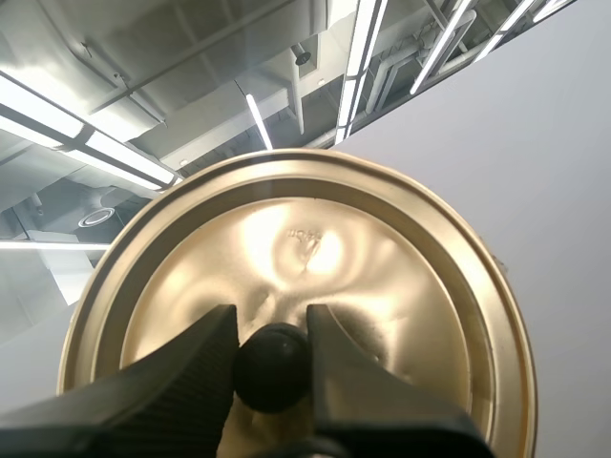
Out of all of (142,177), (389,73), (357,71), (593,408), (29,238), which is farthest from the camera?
(389,73)

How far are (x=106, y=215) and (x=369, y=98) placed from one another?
9.045 ft

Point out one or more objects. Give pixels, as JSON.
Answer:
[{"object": "gold lid", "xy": [382, 286]}]

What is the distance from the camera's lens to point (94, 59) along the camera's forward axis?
175.4cm

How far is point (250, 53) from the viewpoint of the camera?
7.143 feet

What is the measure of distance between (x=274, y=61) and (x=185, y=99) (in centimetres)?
69.4

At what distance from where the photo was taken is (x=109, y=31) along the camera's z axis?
166.2 cm

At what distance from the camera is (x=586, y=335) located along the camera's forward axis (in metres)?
0.491

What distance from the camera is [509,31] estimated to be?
3.218 meters

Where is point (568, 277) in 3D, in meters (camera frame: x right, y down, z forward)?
(0.348, 0.069, 0.498)

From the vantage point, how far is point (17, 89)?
959 millimetres

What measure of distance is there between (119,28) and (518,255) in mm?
1900

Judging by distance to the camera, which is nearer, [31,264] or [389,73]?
[31,264]

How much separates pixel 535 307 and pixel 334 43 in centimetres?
273.7

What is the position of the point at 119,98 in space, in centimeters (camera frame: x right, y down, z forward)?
(-106.3, -70.9, 203.3)

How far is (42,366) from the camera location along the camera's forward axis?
499mm

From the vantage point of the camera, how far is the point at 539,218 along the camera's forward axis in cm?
50.8

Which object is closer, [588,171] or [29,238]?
[588,171]
